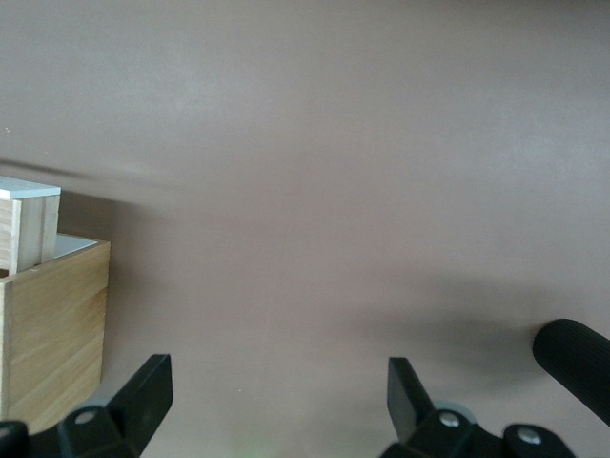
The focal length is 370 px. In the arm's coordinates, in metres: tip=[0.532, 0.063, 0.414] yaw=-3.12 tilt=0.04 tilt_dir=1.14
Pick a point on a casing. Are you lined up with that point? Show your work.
Casing: pixel (53, 325)
Where the gripper would land: (302, 228)
Gap right in the image ≈ -0.316 m
Gap up in the image ≈ -0.103 m
Image right, in the arm's axes = (cos(yaw), sin(yaw)) = (cos(-3.12), sin(-3.12)) = (-1.000, -0.022)
Image up, in the arm's axes = (-sin(yaw), cos(yaw)) = (0.022, -1.000)
Move = gap right × image right + gap up × image up = -0.316 × (-1.000, -0.022) + (-0.103) × (0.022, -1.000) = (0.314, 0.110) m
New position = tip + move = (0.532, 0.063) + (0.314, 0.110) = (0.846, 0.173) m
Length of the move = √(0.314² + 0.110²) = 0.333 m
Lined up (within 0.02 m)? 0.333 ≥ 0.02, so no
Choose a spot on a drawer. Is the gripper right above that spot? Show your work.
Drawer: pixel (29, 229)
Where the gripper would land: (302, 228)
Gap right in the image ≈ -0.303 m
Gap up in the image ≈ 0.027 m
Image right, in the arm's axes = (cos(yaw), sin(yaw)) = (cos(-3.12), sin(-3.12)) = (-1.000, -0.022)
Image up, in the arm's axes = (-sin(yaw), cos(yaw)) = (0.022, -1.000)
Move = gap right × image right + gap up × image up = -0.303 × (-1.000, -0.022) + 0.027 × (0.022, -1.000) = (0.304, -0.020) m
New position = tip + move = (0.532, 0.063) + (0.304, -0.020) = (0.836, 0.043) m
Length of the move = √(0.304² + (-0.020)²) = 0.305 m
Lined up (within 0.02 m)? 0.305 ≥ 0.02, so no
